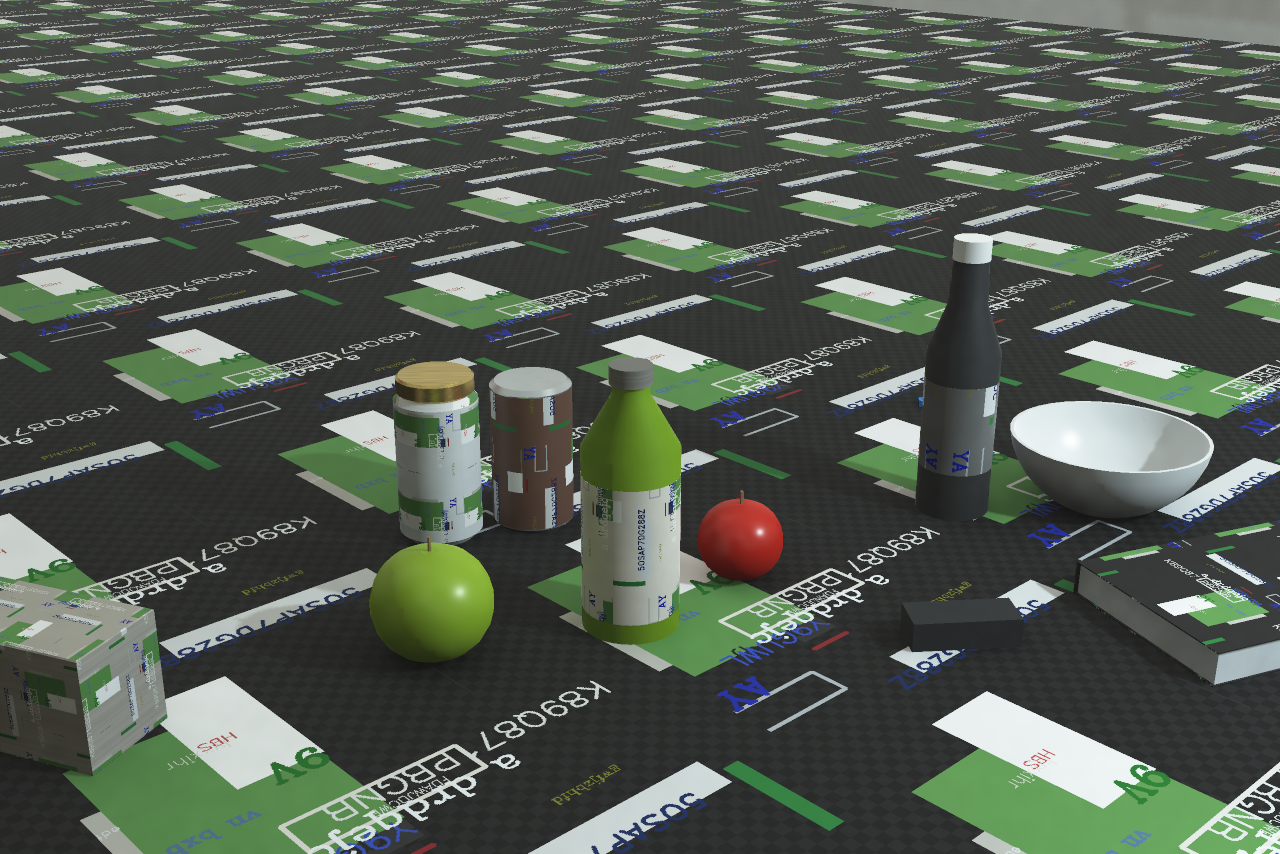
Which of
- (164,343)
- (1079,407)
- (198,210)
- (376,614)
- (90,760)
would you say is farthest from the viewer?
(198,210)

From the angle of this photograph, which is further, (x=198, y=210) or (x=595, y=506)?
(x=198, y=210)

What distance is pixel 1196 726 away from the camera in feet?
3.176

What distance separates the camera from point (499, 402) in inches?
47.13

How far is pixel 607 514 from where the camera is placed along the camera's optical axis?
1.032 meters

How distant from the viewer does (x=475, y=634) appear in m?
1.020

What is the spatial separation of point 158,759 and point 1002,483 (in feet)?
2.443

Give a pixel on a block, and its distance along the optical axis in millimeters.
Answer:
(961, 624), 1051 millimeters

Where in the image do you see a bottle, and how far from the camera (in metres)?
(630, 513), 1.027 metres

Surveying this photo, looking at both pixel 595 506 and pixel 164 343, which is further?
pixel 164 343

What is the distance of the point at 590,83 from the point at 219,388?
2069mm

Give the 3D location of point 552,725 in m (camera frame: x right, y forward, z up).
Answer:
(-0.055, 0.967, -0.189)

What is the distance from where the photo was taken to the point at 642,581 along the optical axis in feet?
3.435

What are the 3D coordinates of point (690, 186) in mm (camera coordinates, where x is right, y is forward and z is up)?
(81, 2449, 386)

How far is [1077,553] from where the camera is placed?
1201 mm

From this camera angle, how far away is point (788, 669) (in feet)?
3.388

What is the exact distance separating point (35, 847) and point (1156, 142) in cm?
246.7

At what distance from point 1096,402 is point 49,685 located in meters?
0.891

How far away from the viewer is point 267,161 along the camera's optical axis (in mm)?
2626
